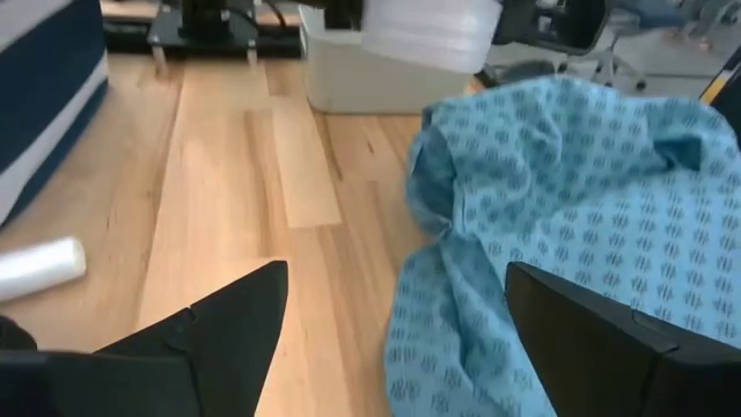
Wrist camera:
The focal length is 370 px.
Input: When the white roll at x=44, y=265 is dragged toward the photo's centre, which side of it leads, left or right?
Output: right
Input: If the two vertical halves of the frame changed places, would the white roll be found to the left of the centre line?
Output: no
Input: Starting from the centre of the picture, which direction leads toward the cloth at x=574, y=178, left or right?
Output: right
